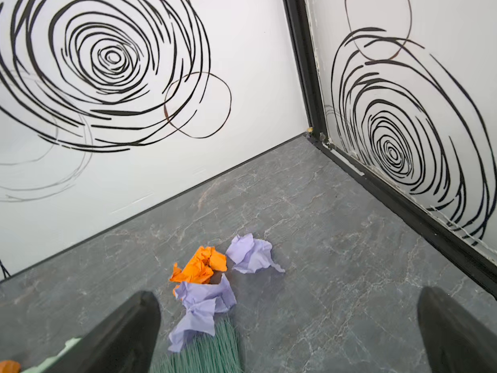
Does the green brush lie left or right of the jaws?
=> Pretty sure it's left.
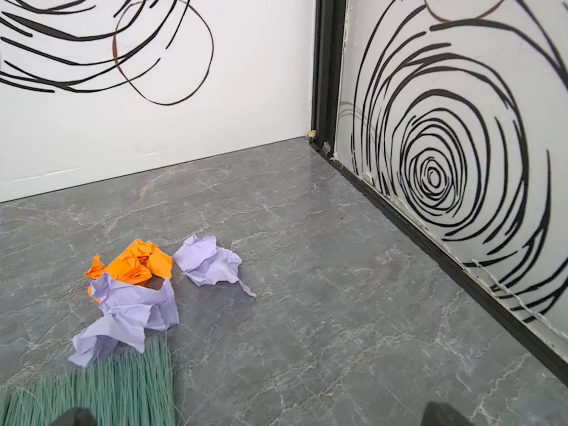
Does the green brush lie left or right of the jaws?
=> Pretty sure it's left.
